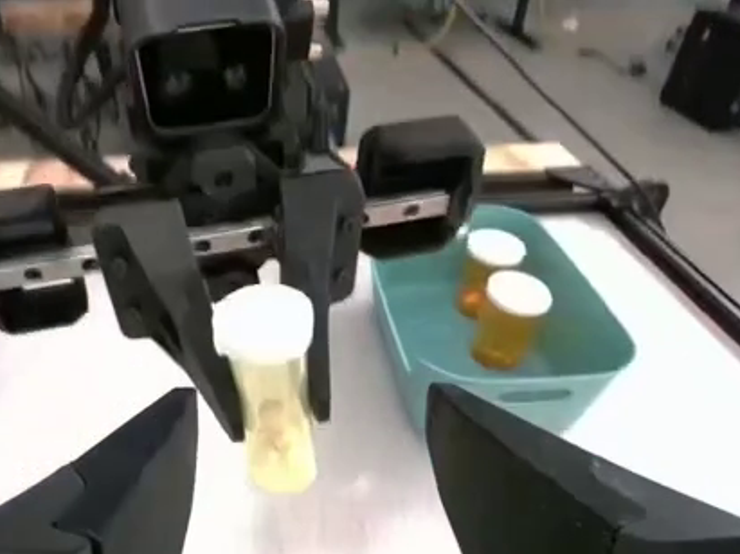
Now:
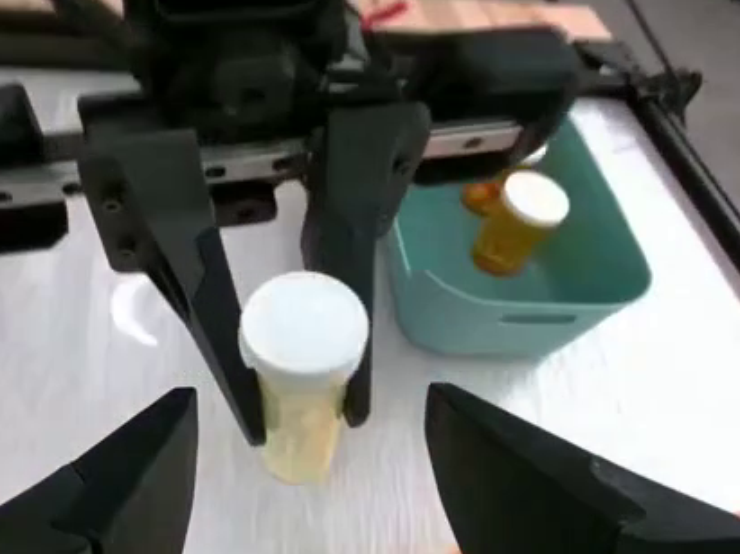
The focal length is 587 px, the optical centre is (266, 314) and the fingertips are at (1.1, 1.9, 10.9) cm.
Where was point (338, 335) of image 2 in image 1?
[292, 324]
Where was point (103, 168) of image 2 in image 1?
[111, 234]
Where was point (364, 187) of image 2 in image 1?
[314, 236]
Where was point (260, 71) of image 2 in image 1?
[227, 158]
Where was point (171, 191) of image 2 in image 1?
[163, 247]
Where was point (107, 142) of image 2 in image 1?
[113, 213]
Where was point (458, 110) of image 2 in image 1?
[395, 187]
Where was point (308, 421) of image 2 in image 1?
[281, 417]
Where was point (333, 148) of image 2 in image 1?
[287, 209]
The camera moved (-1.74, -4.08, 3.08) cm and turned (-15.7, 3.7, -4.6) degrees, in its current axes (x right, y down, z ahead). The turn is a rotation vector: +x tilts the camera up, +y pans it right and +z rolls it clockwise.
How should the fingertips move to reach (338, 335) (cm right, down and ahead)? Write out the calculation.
Match in image 1: (292, 324)
Lens distortion: small
With the camera's turn undone = (292, 324) rotated by (15.7, -3.7, 4.6) degrees = (260, 161)
Disparity in y = 161 - 335 = -174 px
Pixels from centre = 161 - 314 = -153 px
Depth = (focal length × move down - pixels from centre × move ahead) / disparity = (587 × (-4.08) - (-153) × 3.08) / (-174) = (-2394.96 - (-471.24)) / (-174) = -1923.72 / (-174) = 11.1 cm
Right of the camera = (x - centre x) × depth / focal length = (338 - 266) × 11.1 / 587 = 1.4 cm
Down from the camera = (y - centre y) × depth / focal length = (335 - 314) × 11.1 / 587 = 0.4 cm
Offset = (right, down, depth) - fingertips = (1.4, 0.4, 11.1) - (1.1, 1.9, 10.9) = (0.3, -1.5, 0.2) cm
Between the fingers? maybe
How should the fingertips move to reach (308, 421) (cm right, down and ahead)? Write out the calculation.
Match in image 1: (281, 417)
Lens distortion: small
With the camera's turn undone = (281, 417) rotated by (15.7, -3.7, 4.6) degrees = (241, 254)
Disparity in y = 254 - 421 = -167 px
Pixels from centre = 254 - 314 = -60 px
Depth = (focal length × move down - pixels from centre × move ahead) / disparity = (587 × (-4.08) - (-60) × 3.08) / (-167) = (-2394.96 - (-184.8)) / (-167) = -2210.16 / (-167) = 13.2 cm
Right of the camera = (x - centre x) × depth / focal length = (308 - 266) × 13.2 / 587 = 0.9 cm
Down from the camera = (y - centre y) × depth / focal length = (421 - 314) × 13.2 / 587 = 2.4 cm
Offset = (right, down, depth) - fingertips = (0.9, 2.4, 13.2) - (1.1, 1.9, 10.9) = (-0.2, 0.5, 2.3) cm
Between the fingers? no
